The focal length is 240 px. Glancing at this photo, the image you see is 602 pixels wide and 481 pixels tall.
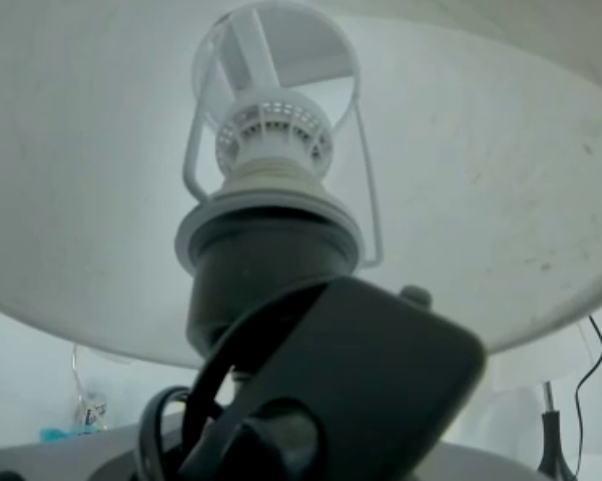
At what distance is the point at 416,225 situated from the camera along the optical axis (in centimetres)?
71.6

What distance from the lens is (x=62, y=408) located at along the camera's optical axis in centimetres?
33.8

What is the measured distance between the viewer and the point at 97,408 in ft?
1.33

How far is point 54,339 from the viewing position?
0.38 metres

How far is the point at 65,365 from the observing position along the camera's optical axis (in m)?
0.39

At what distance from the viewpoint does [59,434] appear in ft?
0.93

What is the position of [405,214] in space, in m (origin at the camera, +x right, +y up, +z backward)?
(0.313, 0.083, -0.739)

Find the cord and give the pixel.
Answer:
(157, 462)

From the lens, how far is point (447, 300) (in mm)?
584

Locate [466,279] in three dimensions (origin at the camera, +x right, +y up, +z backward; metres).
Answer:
(0.447, -0.086, -0.609)

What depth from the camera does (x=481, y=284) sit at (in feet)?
1.95
